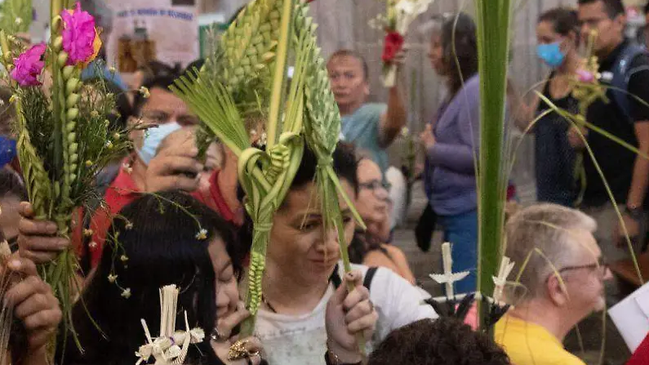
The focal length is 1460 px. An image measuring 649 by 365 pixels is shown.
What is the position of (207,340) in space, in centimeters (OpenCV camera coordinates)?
(-22, 31, 282)

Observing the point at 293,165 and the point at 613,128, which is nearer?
the point at 293,165

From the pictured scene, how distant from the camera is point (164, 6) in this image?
22.5 feet

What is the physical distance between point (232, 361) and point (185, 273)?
257mm

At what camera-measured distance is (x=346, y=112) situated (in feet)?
21.8

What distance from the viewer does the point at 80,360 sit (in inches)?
115

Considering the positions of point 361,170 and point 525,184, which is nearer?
point 361,170

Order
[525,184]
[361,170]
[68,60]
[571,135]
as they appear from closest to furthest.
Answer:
[68,60], [361,170], [571,135], [525,184]

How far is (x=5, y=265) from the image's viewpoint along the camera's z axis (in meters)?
2.54

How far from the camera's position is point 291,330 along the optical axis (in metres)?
3.32

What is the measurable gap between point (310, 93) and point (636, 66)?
4405mm

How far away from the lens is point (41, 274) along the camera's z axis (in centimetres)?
275

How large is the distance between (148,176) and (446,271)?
40.5 inches

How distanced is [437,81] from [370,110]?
1.95 metres

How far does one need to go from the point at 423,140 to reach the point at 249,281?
4.04 meters

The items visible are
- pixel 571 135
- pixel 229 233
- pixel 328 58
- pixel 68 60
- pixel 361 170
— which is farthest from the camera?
pixel 328 58

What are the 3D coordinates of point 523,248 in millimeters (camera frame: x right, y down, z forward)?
(471, 156, 3434)

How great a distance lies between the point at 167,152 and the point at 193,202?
1.85ft

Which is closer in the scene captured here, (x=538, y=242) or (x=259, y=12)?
(x=259, y=12)

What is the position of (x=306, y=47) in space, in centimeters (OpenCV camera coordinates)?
(-3, -24, 268)

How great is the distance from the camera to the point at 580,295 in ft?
11.0

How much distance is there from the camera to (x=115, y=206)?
367cm

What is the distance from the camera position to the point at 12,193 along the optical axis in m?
3.68
